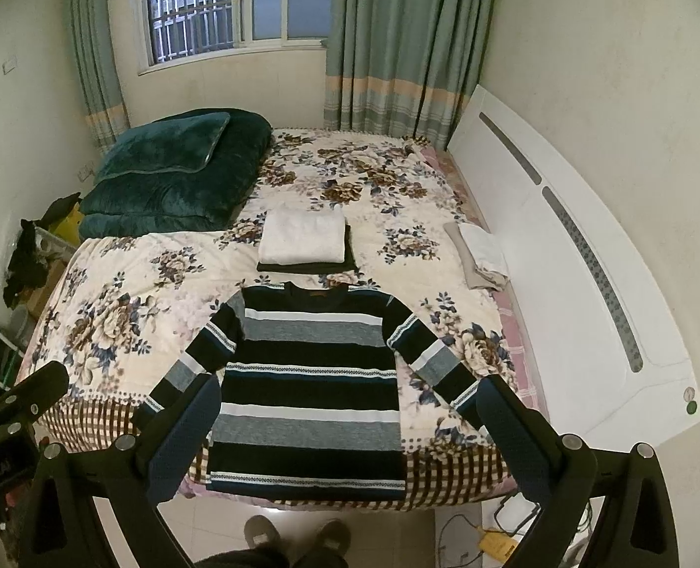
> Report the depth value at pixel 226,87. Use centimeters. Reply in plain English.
The distance between the camera and pixel 226,87 comes out to 139.3 centimetres.
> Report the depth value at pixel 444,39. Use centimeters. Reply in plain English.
The distance between the camera and pixel 444,39 comes out to 108.3 centimetres.
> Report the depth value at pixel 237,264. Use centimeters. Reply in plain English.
The distance between the camera and pixel 237,264 comes out to 88.1 centimetres.
